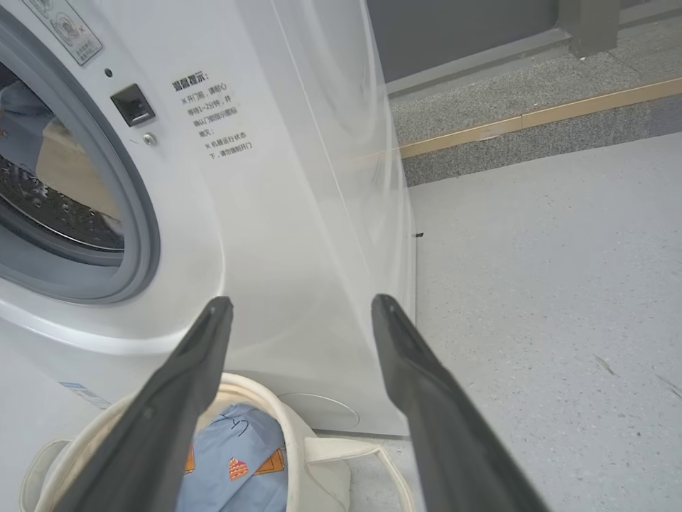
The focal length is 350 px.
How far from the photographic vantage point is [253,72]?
7.08 inches

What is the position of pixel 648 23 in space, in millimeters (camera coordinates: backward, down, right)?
(-961, -610, 809)

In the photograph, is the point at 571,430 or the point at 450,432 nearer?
the point at 450,432

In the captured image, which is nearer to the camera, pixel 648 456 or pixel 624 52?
pixel 648 456

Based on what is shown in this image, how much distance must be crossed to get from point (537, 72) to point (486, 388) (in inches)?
32.75

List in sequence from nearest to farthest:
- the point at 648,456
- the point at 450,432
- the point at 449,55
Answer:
the point at 450,432, the point at 648,456, the point at 449,55

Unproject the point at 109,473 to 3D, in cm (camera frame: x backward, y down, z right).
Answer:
(-5.3, 3.6, -3.8)

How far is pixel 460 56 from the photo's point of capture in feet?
3.440

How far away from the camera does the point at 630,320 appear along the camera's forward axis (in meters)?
0.538

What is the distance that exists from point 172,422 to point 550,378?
56.1 cm

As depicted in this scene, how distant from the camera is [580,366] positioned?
1.671 ft

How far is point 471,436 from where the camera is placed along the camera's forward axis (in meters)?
0.068

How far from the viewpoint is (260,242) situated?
0.851ft

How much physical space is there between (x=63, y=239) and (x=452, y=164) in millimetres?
837

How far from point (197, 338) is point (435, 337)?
0.563 m

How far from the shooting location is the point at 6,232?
1.293 feet

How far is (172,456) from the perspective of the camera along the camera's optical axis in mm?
63
